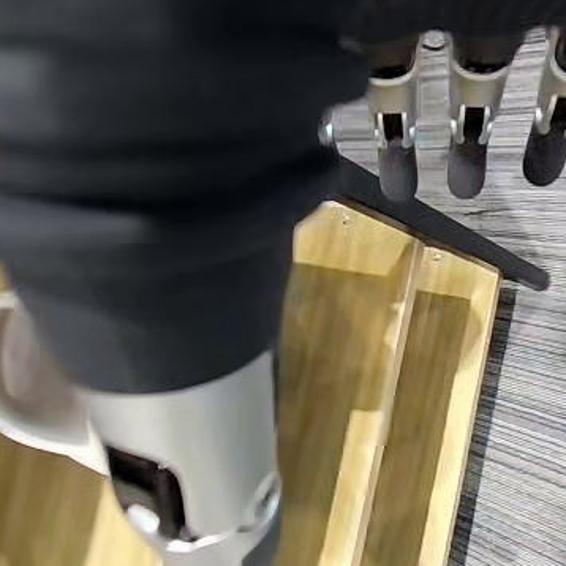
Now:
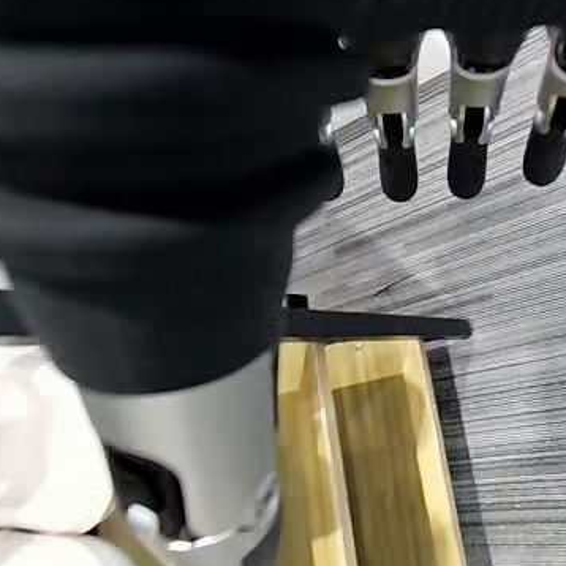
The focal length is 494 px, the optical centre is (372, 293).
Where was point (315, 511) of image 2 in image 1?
[364, 388]
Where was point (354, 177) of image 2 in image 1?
hidden
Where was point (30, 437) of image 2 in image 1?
hidden
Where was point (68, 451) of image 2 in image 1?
hidden
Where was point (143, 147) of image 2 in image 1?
on the gripper
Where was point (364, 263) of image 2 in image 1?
hidden
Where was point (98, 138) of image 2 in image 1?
on the gripper
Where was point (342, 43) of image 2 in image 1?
on the gripper
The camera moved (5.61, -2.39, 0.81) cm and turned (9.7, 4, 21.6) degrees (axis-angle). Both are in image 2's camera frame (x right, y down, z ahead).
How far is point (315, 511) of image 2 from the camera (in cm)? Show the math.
Same point in image 1: (364, 388)
Lens distortion: small
Corrected for the turn = (364, 388) rotated by (-9.7, -4, -21.6) degrees = (382, 479)
Shift in x = 382 - 315 = 67 px
Pixels from centre = 382 - 372 = 10 px
Depth = (focal length * move right - pixels from centre * move ahead) / shift = (494 * 5.61 - 10 * 0.81) / 67 = (2771.34 - 8.1) / 67 = 2763.24 / 67 = 41.2 cm
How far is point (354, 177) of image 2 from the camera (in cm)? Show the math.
Same point in image 1: hidden, so can't triangulate
Estimated depth ~ 77.6 cm
